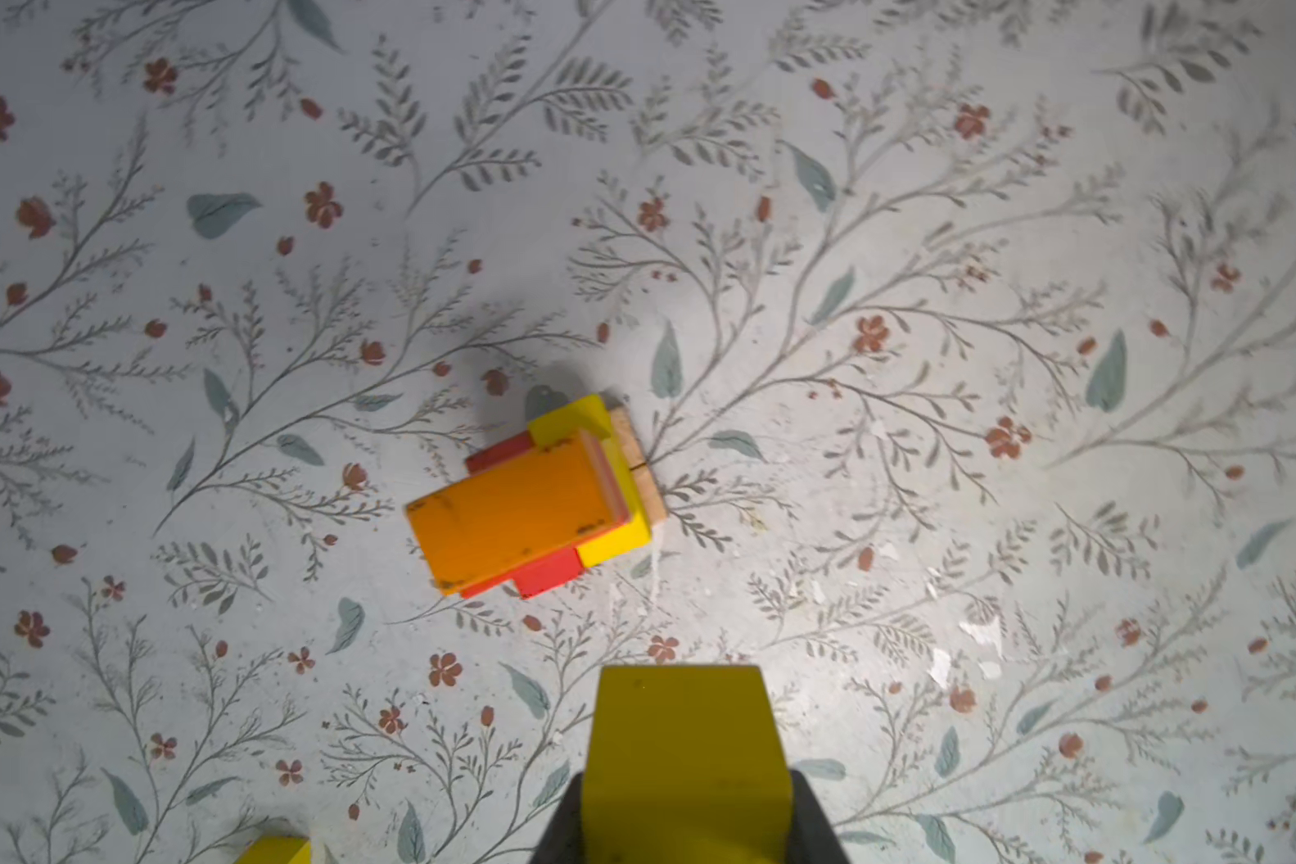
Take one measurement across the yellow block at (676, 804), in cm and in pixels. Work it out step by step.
True size ≈ 3.0 cm
Opposite edges: (581, 804), (791, 804)
Apparent size = 791 − 581 = 210 px
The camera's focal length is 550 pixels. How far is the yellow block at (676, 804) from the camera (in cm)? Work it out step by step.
Depth = focal length × true size ÷ apparent size = 550 × 3.0 ÷ 210 = 7.9 cm
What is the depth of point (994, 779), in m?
0.267
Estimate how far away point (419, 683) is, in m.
0.265
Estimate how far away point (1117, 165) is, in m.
0.233
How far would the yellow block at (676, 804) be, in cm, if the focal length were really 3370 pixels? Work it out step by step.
Depth = focal length × true size ÷ apparent size = 3370 × 3.0 ÷ 210 = 48.1 cm
